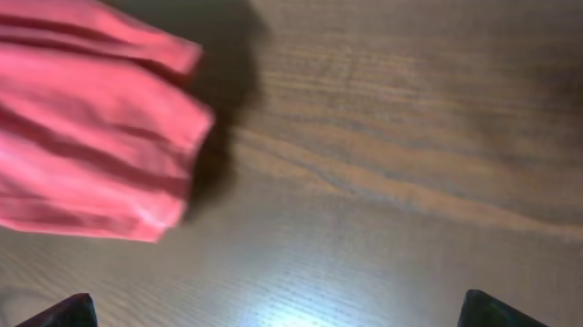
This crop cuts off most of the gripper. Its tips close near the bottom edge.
lateral correction for the red cloth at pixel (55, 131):
left
fingertip plane to the red cloth (centimeters):
18
